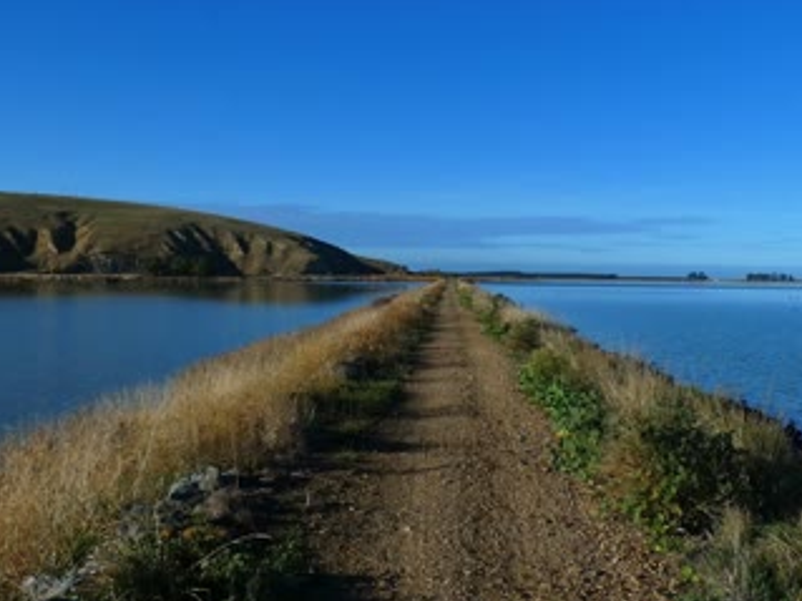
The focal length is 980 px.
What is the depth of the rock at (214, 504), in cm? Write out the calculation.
Endpoints: (195, 508), (237, 508)
Physical span ≈ 34.8 cm
Apparent span = 237 - 195 = 42 px
Depth = focal length × physical span / apparent span = 980 × 34.8 / 42 = 812.0 cm
